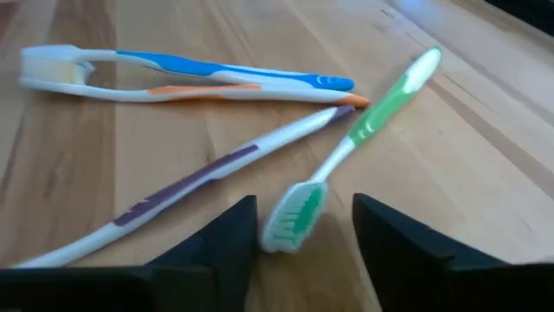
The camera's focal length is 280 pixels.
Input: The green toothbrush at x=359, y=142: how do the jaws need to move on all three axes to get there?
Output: Right 27 mm, then up 13 mm, then forward 36 mm
